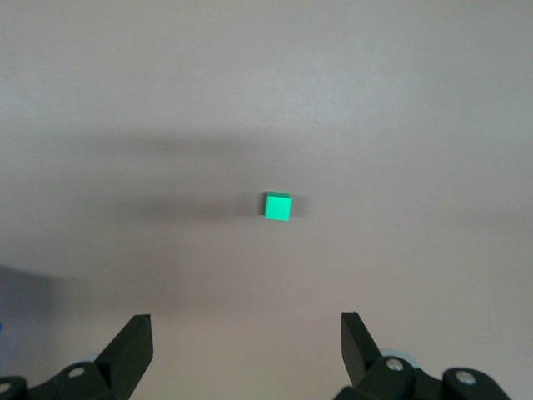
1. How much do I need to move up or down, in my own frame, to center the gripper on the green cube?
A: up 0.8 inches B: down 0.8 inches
A
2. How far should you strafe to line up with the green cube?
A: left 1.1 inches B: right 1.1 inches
B
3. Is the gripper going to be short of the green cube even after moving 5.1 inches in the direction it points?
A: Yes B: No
A
